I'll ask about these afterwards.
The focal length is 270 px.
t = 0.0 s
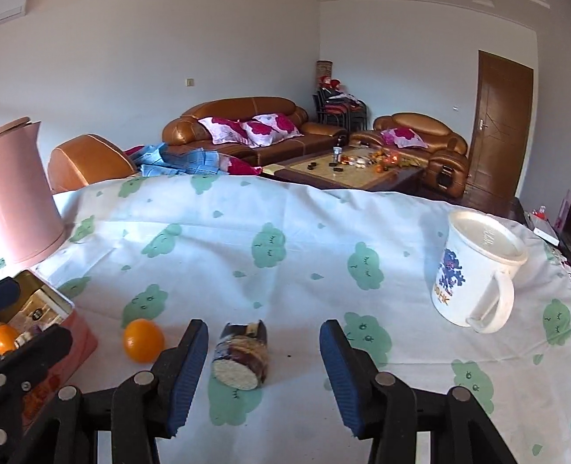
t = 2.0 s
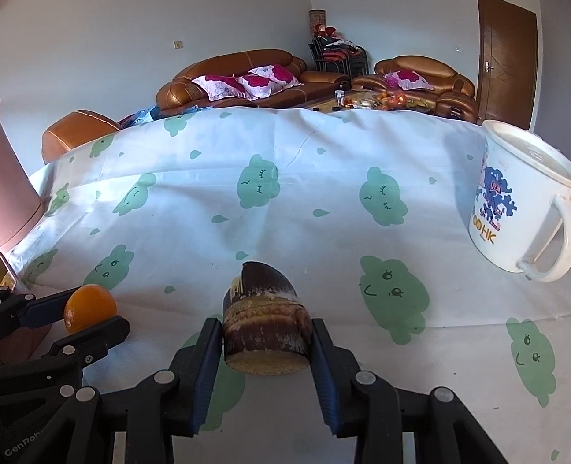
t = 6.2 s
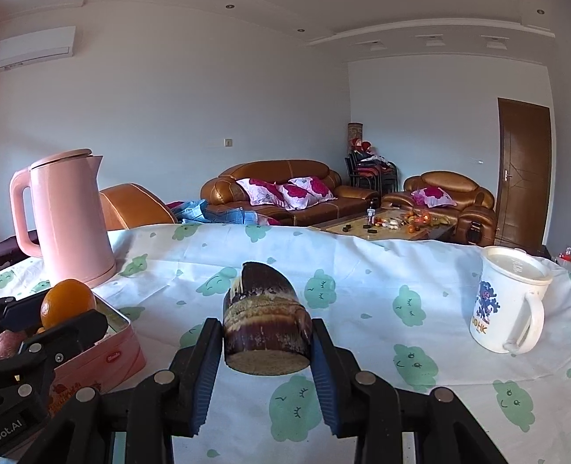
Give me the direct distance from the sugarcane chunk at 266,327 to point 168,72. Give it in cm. Approximately 295.4 cm.
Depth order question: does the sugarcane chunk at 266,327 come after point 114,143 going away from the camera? No.
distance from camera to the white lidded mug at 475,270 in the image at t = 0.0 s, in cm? That's 19.9 cm.
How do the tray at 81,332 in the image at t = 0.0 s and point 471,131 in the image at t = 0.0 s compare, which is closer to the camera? The tray at 81,332 in the image at t = 0.0 s is nearer the lens.
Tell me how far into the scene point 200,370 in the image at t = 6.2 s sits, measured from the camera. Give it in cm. Close to 7.7 cm.
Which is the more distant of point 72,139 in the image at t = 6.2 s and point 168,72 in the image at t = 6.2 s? Point 168,72 in the image at t = 6.2 s is the more distant one.
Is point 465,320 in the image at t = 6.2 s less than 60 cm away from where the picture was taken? Yes.
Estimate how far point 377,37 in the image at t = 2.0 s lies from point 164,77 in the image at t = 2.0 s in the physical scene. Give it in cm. approx 294.0 cm
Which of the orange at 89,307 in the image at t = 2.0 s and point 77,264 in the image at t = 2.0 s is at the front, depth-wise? Going with the orange at 89,307 in the image at t = 2.0 s.
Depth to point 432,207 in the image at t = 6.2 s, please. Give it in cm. Point 432,207 in the image at t = 6.2 s sits about 283.0 cm away.
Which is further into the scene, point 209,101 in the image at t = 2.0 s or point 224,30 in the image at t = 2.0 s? I think point 224,30 in the image at t = 2.0 s.
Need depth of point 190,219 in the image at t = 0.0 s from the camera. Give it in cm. Depth: 36.1 cm.
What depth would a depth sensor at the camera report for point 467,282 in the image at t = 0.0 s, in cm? 20.9 cm.
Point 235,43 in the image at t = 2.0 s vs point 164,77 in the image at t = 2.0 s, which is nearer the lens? That's point 164,77 in the image at t = 2.0 s.
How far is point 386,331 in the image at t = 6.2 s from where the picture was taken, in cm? About 26.9 cm from the camera.
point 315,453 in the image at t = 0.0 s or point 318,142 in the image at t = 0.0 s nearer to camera Looks like point 315,453 in the image at t = 0.0 s.
